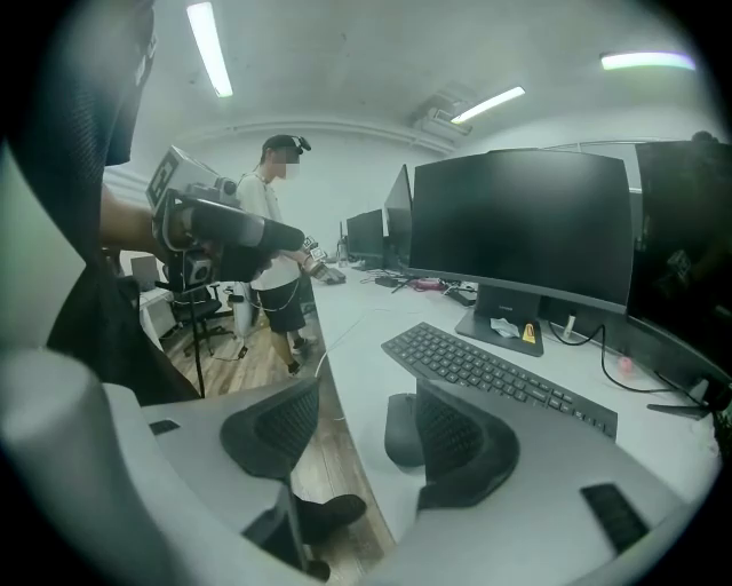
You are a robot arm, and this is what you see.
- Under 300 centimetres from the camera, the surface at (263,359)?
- Yep
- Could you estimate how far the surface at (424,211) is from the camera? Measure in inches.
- Around 17.3 inches
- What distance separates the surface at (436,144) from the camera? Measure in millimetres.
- Around 2655 millimetres
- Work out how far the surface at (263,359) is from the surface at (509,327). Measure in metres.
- Around 1.783 metres
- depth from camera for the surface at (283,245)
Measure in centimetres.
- Around 17.2 centimetres
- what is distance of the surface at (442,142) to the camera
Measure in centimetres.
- Around 263.8 centimetres
